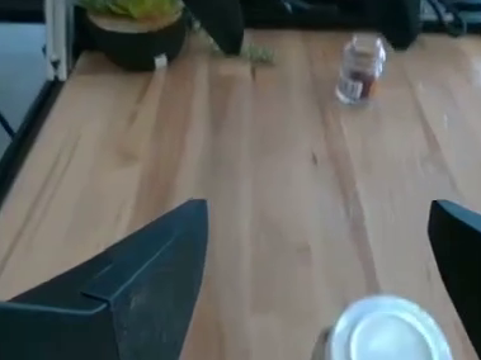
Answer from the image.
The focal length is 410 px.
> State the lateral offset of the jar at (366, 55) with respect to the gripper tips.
6.8 cm to the right
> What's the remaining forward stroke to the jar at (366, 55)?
29.7 cm
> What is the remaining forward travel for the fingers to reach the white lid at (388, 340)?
2.1 cm
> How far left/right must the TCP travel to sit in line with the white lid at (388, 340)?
2.9 cm to the right
